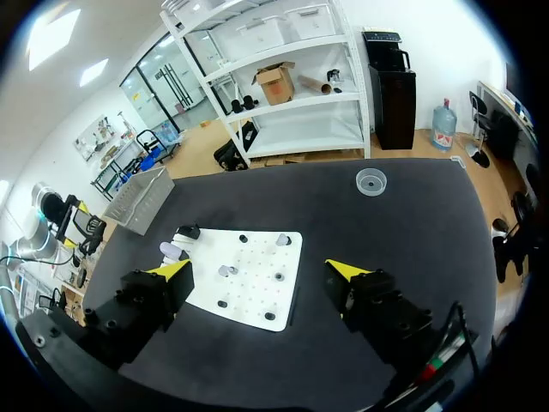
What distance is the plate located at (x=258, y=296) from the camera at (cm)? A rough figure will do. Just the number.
24
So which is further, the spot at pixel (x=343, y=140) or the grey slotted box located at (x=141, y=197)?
spot at pixel (x=343, y=140)
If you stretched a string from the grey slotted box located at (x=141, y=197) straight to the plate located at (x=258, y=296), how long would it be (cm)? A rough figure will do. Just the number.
44
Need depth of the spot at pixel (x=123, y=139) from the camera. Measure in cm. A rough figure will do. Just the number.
329
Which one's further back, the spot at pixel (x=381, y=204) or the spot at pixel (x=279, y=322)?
spot at pixel (x=381, y=204)
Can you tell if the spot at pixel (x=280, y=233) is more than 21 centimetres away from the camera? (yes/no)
Yes
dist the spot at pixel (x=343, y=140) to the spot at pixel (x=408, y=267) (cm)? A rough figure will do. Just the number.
138
